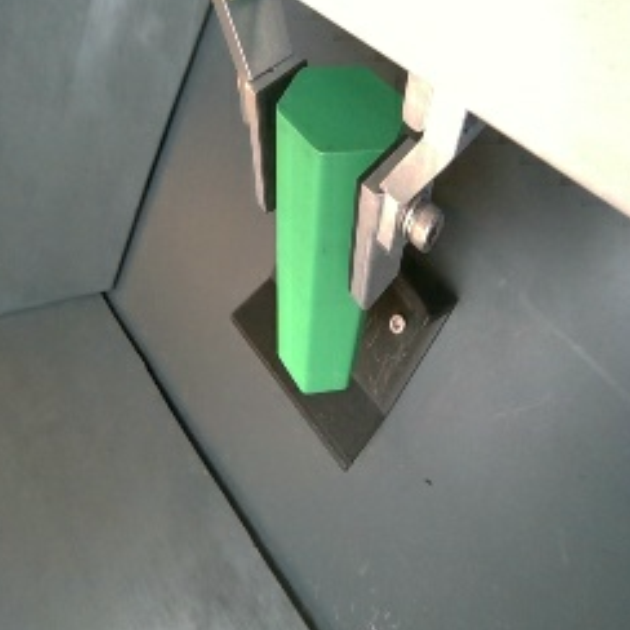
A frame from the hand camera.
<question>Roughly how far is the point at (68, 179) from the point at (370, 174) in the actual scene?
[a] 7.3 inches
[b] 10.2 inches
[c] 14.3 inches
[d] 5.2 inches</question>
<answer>[c]</answer>
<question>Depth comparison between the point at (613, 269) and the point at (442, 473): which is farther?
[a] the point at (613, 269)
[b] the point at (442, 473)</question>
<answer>[b]</answer>
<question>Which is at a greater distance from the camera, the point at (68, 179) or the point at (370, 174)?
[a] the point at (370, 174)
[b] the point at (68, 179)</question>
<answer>[b]</answer>
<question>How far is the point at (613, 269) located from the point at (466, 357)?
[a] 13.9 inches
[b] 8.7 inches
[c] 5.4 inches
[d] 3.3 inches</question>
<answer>[d]</answer>
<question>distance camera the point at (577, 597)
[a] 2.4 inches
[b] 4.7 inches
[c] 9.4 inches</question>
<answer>[c]</answer>
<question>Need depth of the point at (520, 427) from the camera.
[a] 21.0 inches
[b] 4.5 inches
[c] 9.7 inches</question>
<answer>[c]</answer>
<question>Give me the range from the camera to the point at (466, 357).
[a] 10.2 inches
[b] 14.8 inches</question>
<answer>[a]</answer>
